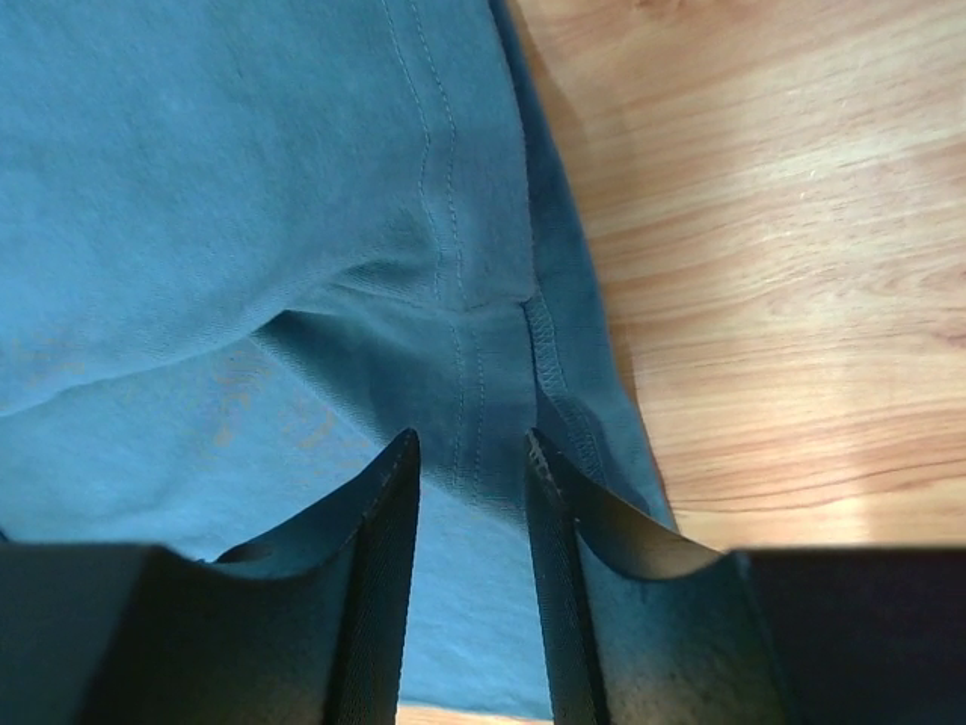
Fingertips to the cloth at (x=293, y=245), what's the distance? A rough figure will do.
7 centimeters
